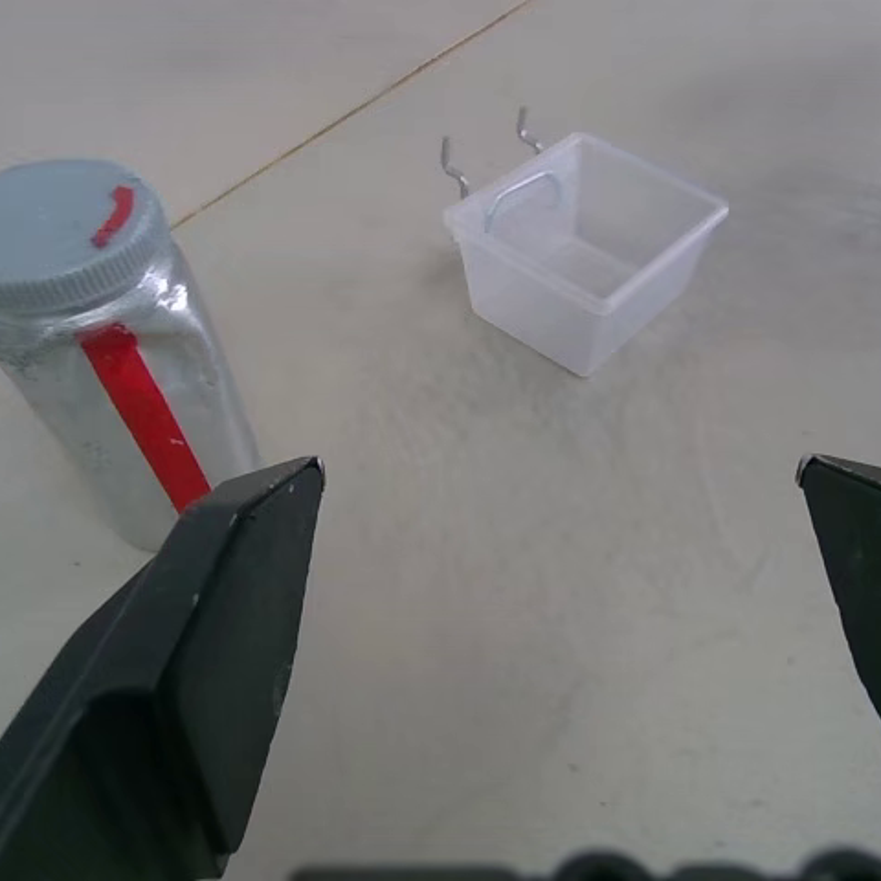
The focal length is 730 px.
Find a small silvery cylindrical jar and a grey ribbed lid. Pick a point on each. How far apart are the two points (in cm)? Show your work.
Small silvery cylindrical jar: pixel (59, 257), depth ≈ 14.6 cm
Grey ribbed lid: pixel (10, 246), depth ≈ 14.7 cm
Difference in the image plane ≈ 1.1 cm
Depth difference = 14.7 - 14.6 = 0.1 cm
Total distance = sqrt(difference in the image plane^2 + depth difference^2) = sqrt(1.1^2 + 0.1^2) = 1.1 cm
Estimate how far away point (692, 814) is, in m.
0.176
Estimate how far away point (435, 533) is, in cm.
22.4
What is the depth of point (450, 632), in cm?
20.4
